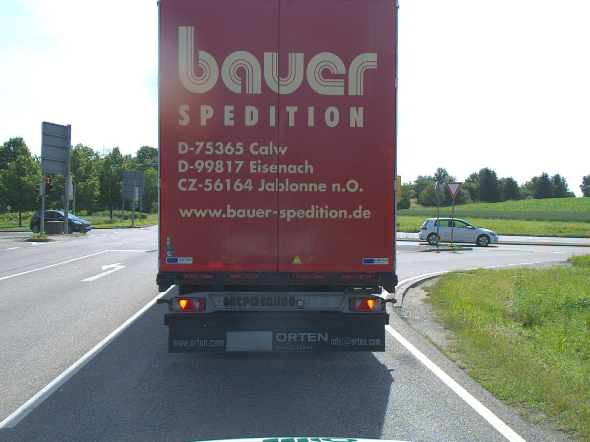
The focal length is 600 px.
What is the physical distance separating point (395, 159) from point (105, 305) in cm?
601

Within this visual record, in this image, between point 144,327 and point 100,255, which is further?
point 100,255

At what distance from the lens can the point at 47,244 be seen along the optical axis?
1051 inches

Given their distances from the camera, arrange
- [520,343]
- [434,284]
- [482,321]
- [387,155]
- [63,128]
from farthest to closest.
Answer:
[63,128], [434,284], [482,321], [520,343], [387,155]

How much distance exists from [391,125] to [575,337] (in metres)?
4.40

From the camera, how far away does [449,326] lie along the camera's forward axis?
8948 millimetres

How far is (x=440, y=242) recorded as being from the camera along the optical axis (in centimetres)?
3005

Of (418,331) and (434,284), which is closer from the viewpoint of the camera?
(418,331)

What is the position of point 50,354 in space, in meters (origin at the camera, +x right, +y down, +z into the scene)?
(-2.70, 1.40, 6.51)

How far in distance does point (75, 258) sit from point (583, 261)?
1820cm

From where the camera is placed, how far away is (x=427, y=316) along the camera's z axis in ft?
32.0

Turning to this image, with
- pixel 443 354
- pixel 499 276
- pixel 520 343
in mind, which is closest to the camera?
pixel 443 354

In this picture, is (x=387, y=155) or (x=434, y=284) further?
(x=434, y=284)

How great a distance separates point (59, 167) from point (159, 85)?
104 feet

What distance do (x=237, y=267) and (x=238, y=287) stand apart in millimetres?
2310

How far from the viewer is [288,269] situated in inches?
248

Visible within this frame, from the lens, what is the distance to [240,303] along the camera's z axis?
6462mm

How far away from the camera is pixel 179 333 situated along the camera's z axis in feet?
20.7

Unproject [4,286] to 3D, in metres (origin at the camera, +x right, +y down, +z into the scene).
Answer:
(-5.99, 1.29, 12.13)

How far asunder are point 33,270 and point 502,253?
19.7 meters

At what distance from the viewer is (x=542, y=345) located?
7.50 meters

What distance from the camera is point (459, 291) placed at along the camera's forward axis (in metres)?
13.2

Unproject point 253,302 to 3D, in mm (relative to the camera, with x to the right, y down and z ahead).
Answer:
(-456, 853, 6492)
